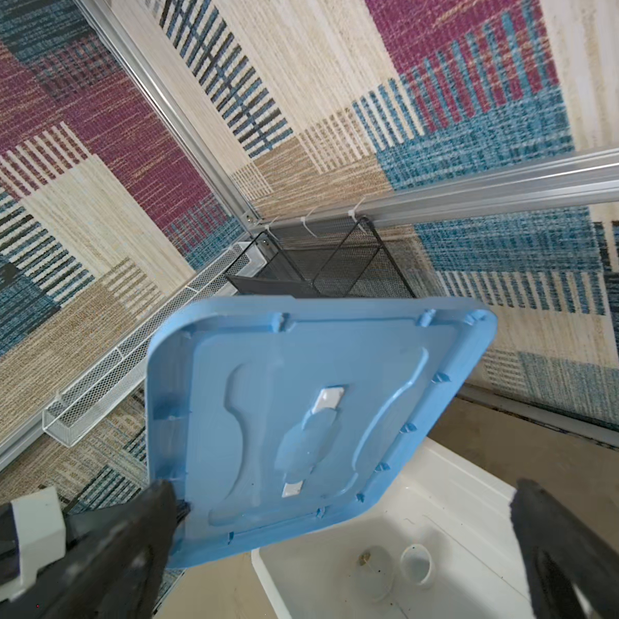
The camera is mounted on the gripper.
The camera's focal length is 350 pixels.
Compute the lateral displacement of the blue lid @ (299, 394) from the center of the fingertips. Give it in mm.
29 millimetres to the left

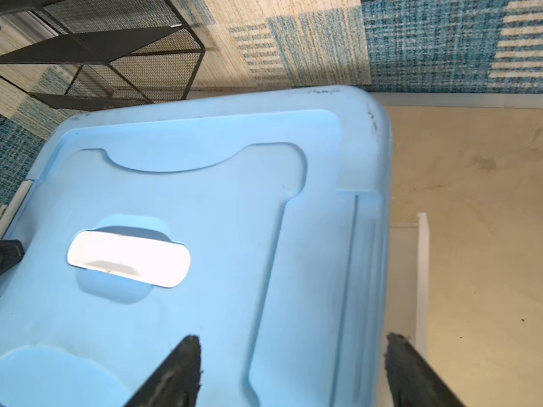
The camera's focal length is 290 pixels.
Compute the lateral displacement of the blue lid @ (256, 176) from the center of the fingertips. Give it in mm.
20 millimetres to the left

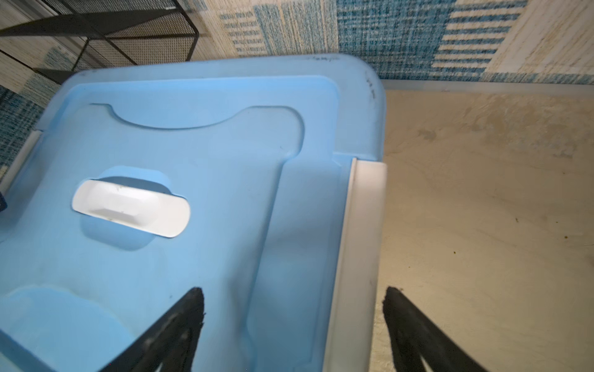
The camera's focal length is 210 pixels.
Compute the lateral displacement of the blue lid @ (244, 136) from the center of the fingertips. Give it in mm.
32 millimetres to the left

